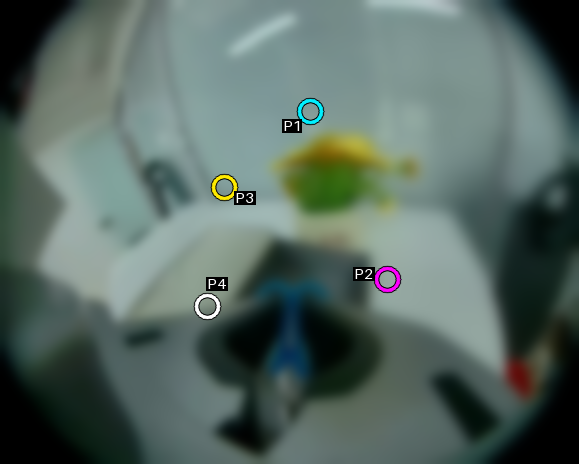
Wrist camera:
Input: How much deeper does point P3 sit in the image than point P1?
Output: Point P3 is farther by 285 mm.
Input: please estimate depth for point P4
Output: 111 mm or so.
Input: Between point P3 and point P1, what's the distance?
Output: It comes to 444 mm.
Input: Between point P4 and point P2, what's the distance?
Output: Straight line: 221 mm.
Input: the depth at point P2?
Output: Its depth is about 160 mm.
